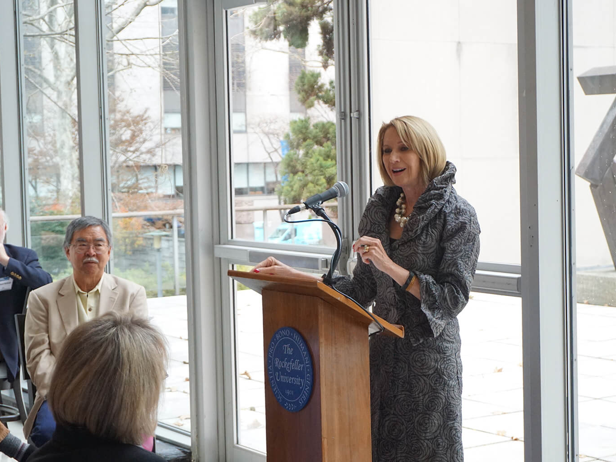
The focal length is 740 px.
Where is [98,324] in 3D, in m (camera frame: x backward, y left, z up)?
(-1.81, 0.51, -0.23)

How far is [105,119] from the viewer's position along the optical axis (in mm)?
5130

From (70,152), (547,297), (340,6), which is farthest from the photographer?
(70,152)

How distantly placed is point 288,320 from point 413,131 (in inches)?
30.7

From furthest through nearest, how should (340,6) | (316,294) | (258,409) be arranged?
(258,409) → (340,6) → (316,294)

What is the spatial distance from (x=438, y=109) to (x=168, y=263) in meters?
2.24

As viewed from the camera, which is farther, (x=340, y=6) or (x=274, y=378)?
(x=340, y=6)

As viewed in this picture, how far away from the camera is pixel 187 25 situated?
4163mm

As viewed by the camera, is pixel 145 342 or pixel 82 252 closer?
pixel 145 342

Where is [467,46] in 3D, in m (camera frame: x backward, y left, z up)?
(-2.84, -0.61, 0.70)

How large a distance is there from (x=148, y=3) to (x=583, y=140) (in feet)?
10.1

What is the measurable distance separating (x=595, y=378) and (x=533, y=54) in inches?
44.2

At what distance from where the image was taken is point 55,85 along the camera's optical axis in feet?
18.6

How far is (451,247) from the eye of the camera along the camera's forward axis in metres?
2.39

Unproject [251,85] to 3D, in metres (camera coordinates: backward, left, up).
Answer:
(-4.01, 0.30, 0.78)

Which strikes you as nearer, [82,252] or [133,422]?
[133,422]

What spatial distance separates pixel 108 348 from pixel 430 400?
3.77 ft

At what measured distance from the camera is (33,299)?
11.4 feet

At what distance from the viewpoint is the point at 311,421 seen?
2100 millimetres

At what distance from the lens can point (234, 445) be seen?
13.8 feet

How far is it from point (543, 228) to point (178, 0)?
8.58 feet

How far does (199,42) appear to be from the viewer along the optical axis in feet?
13.6

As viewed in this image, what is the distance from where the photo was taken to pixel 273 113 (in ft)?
12.7
